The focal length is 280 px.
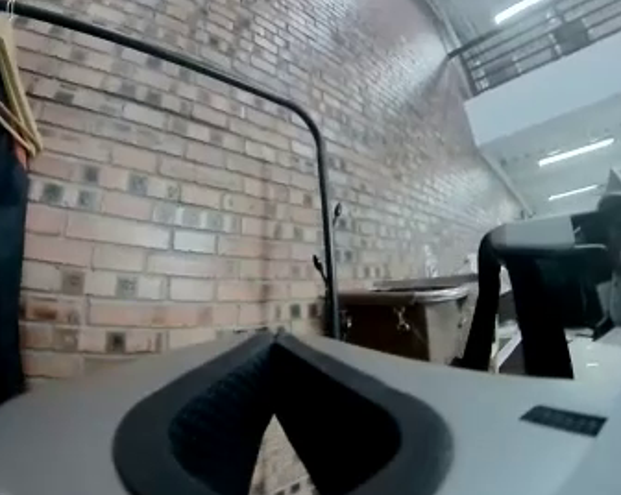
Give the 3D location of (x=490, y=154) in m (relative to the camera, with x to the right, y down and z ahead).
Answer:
(2.786, -1.306, 3.799)

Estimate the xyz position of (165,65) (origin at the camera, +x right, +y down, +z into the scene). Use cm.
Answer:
(-41.9, -52.5, 63.3)

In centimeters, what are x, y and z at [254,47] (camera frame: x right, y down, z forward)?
(-20.2, -76.5, 87.8)

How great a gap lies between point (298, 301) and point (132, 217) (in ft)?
1.849

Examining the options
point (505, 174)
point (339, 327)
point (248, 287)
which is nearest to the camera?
point (339, 327)

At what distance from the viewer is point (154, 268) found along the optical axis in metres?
0.608

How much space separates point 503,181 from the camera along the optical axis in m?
4.680

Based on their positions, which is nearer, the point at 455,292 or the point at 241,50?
the point at 455,292

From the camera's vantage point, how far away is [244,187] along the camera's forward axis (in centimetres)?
80.7

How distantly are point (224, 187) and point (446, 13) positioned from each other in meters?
6.457

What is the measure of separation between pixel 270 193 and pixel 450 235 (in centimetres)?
162.6

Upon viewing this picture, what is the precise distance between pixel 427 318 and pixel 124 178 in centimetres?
83.2

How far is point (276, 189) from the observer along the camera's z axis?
895 millimetres

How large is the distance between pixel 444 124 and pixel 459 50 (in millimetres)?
2357

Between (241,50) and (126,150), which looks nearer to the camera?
(126,150)

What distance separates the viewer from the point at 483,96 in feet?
11.071

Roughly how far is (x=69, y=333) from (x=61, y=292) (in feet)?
0.291

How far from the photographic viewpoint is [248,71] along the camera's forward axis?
0.850 m

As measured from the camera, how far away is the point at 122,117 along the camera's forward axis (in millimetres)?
554

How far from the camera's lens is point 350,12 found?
4.947 ft

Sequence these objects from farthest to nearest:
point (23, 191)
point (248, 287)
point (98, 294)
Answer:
point (248, 287)
point (98, 294)
point (23, 191)

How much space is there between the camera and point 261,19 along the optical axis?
918mm

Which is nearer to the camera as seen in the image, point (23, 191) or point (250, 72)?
point (23, 191)
